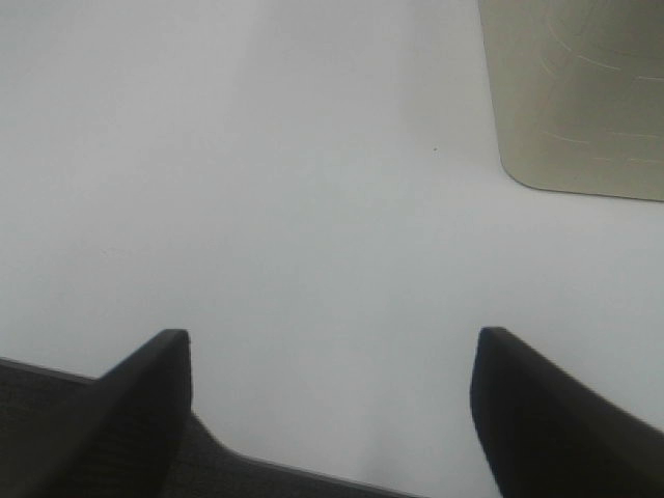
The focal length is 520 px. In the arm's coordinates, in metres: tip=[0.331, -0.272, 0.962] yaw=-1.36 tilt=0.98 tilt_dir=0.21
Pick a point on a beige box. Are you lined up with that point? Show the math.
Beige box: pixel (581, 93)
Going straight down, the gripper lands: below the picture
Error right in the picture ≈ 0.154 m
Error up in the picture ≈ 0.205 m
Picture right, in the arm's axes = (cos(yaw), sin(yaw)) = (cos(-1.36), sin(-1.36)) = (0.209, -0.978)
Picture up, in the arm's axes = (-sin(yaw), cos(yaw)) = (0.978, 0.209)
Move = error right · picture right + error up · picture up = 0.154 · (0.209, -0.978) + 0.205 · (0.978, 0.209) = (0.233, -0.108) m
Goal = tip + move = (0.331, -0.272) + (0.233, -0.108) = (0.564, -0.380) m
Distance to move = √(0.233² + (-0.108)²) = 0.257 m
Lined up (within 0.02 m)? 0.257 ≥ 0.02, so no
